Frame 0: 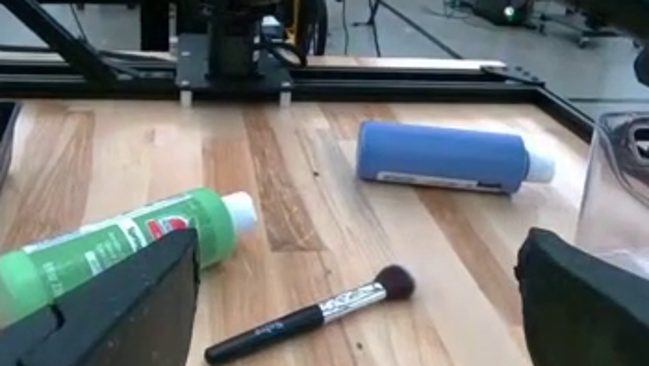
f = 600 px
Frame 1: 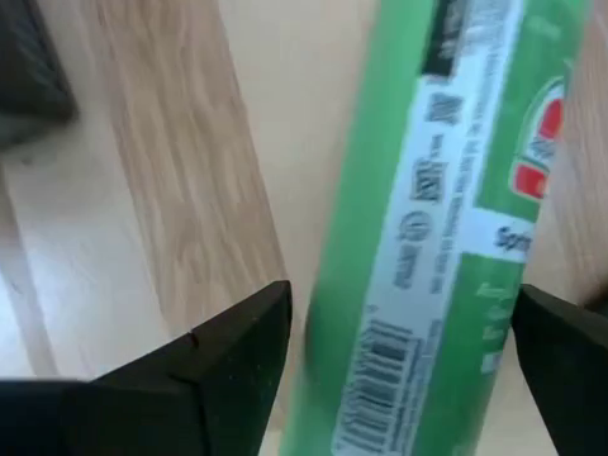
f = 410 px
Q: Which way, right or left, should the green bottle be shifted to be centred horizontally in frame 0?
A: right
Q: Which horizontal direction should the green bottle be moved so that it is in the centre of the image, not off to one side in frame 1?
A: left
